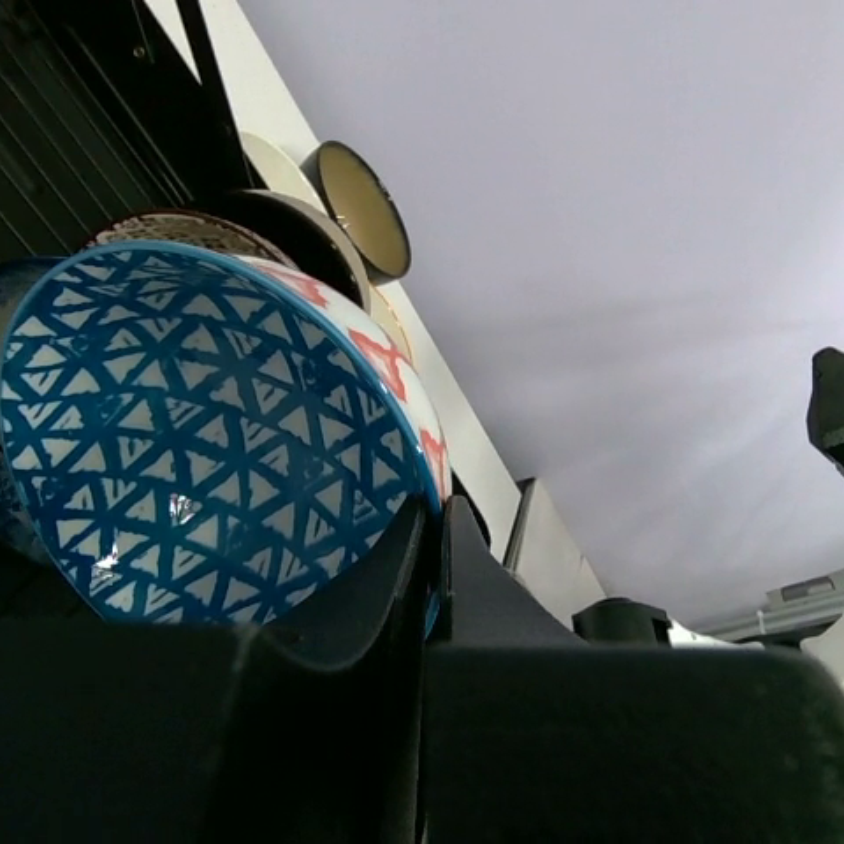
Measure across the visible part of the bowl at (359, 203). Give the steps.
Actual size ~ 12.3 cm
Edge pixels: (321, 144), (403, 274)
Size in the image = sqrt((403 - 321)**2 + (274 - 144)**2) = 154 px
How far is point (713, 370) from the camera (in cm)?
76.3
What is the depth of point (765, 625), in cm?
87.5
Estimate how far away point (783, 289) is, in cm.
70.8
